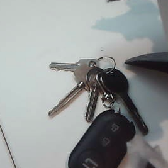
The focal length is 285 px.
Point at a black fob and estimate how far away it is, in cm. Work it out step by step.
Location: (99, 156)
Opposite edges: (81, 138), (119, 163)
Apparent span = √((119 - 81)² + (163 - 138)²) = 45 px
Physical span ≈ 3.5 cm
Depth = focal length · physical span / apparent span = 285 · 3.5 / 45 = 22.2 cm
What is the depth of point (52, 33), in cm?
31.1
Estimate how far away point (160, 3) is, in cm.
15.3
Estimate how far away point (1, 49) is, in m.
0.303
